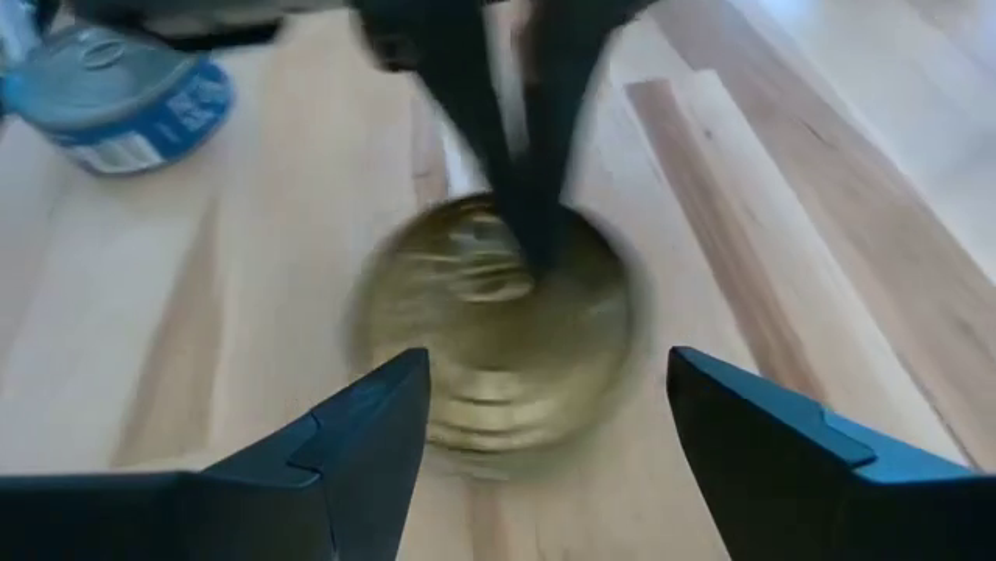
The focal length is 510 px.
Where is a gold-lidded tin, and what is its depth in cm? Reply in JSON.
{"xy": [531, 343], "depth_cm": 15.0}
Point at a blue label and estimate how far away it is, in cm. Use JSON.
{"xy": [133, 145], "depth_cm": 22.2}
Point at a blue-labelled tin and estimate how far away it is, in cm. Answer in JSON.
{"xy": [126, 100], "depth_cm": 21.5}
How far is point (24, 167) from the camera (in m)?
0.25
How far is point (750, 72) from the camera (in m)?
0.24
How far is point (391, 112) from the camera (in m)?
0.25
